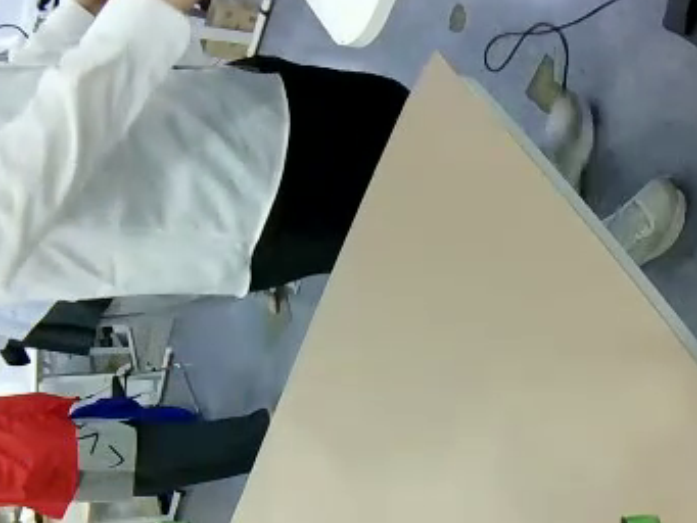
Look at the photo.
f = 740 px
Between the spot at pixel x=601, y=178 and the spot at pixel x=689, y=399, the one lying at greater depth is the spot at pixel x=601, y=178.
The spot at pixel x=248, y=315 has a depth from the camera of 128.3 inches.
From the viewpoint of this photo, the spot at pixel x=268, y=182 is 33.9 inches away.
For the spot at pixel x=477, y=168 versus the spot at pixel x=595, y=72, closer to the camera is the spot at pixel x=477, y=168.
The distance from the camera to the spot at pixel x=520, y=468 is 16.3 inches.
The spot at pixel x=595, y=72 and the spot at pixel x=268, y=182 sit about 35.6 inches from each other.
